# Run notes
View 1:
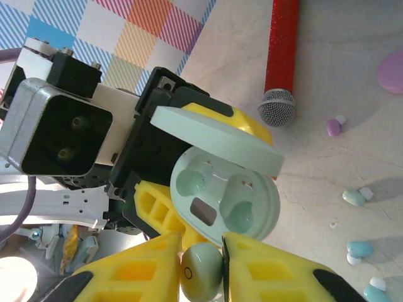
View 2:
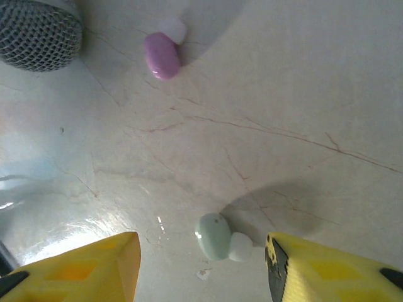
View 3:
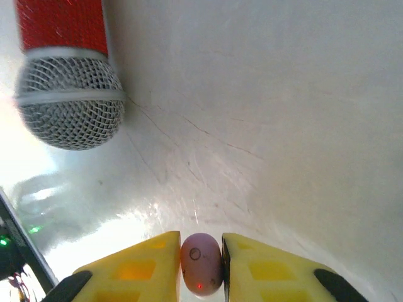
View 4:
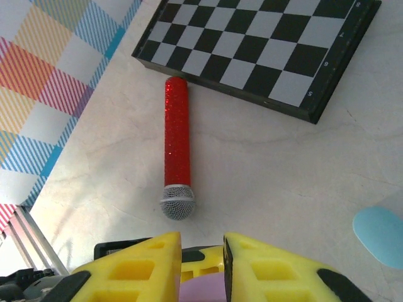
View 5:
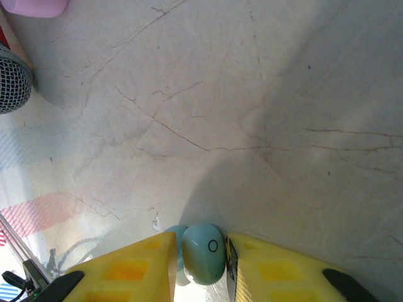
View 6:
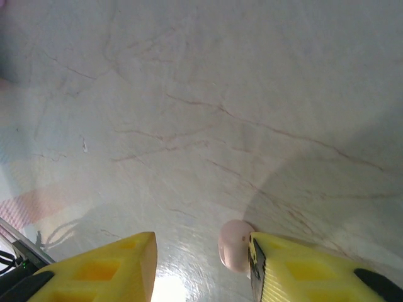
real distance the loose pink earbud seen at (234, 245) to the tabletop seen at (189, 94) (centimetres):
6.6
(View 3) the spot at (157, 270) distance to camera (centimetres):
6.4
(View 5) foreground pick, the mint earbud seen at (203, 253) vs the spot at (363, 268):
spot at (363, 268)
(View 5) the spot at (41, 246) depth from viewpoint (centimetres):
31.5
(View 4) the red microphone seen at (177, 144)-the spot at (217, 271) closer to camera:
spot at (217, 271)
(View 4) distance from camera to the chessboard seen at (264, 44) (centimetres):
33.7
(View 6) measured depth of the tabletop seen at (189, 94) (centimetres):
10.3
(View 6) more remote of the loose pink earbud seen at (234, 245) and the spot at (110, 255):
loose pink earbud seen at (234, 245)
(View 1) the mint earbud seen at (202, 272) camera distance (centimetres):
8.0
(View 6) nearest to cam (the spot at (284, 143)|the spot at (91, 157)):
spot at (284, 143)
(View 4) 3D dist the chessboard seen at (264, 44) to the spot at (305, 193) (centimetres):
20.5
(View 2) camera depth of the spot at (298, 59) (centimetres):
9.3
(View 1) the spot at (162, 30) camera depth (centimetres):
63.6
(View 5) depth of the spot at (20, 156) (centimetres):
27.8
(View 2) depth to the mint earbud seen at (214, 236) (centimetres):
11.2
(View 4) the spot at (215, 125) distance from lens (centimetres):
39.0
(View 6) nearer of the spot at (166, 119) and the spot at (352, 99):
spot at (352, 99)
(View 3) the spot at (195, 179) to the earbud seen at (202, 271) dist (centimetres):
5.0
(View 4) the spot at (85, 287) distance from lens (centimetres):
5.6
